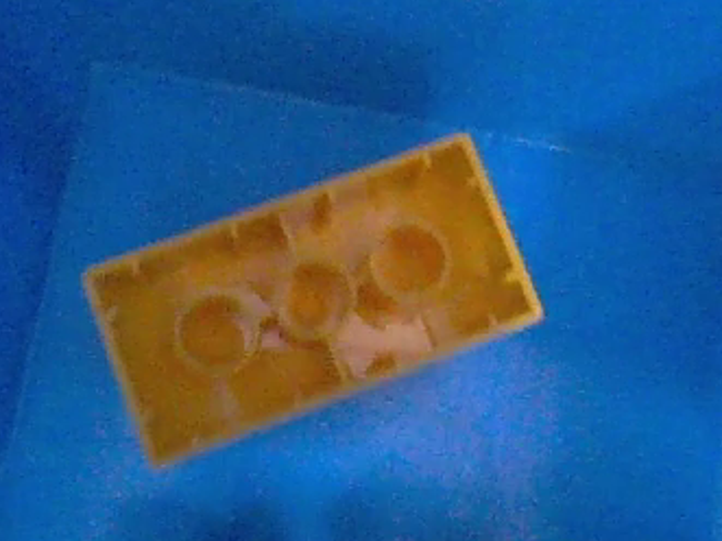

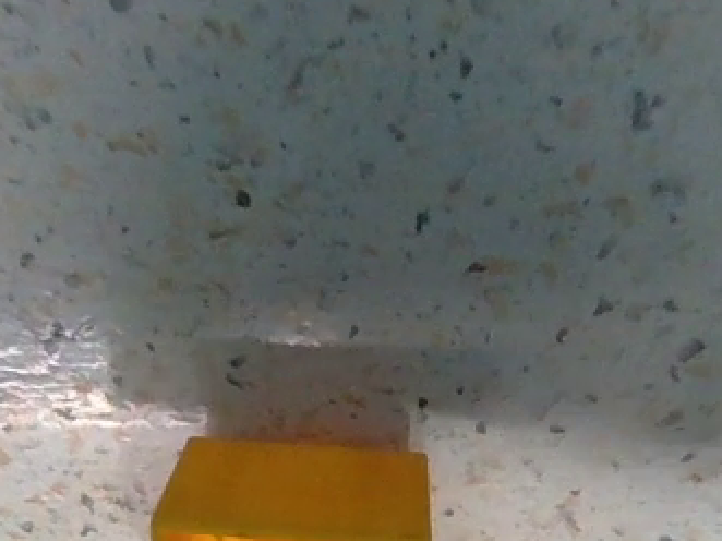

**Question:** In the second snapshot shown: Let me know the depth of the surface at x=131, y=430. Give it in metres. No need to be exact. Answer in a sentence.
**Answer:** Looking through the camera, the surface at x=131, y=430 is about 0.12 m away.

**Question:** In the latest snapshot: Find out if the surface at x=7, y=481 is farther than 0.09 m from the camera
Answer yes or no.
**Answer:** Yes

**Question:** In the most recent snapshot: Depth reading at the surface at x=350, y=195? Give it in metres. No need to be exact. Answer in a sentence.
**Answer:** The photo places the surface at x=350, y=195 at a depth of 0.10 m.

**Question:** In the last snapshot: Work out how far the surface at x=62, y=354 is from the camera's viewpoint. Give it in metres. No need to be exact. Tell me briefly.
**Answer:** The surface at x=62, y=354 is at a depth of 0.11 m.

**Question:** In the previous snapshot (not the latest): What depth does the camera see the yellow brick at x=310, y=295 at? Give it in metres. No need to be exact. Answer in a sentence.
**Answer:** In camera coordinates, the yellow brick at x=310, y=295 has a depth of 0.14 m.

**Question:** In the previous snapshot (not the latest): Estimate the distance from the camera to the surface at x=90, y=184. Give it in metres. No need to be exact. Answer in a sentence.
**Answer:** The distance between the lens and the surface at x=90, y=184 is 0.15 m.

